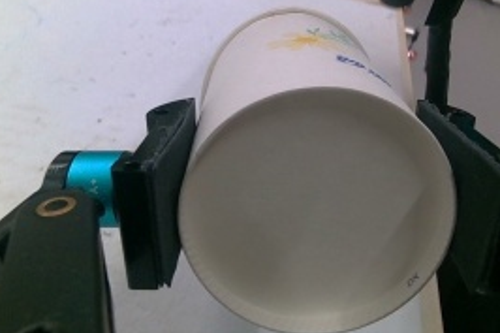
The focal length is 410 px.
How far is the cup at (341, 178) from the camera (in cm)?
7.9
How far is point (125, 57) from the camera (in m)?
0.314
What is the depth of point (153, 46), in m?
0.332
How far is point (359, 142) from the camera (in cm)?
7.6
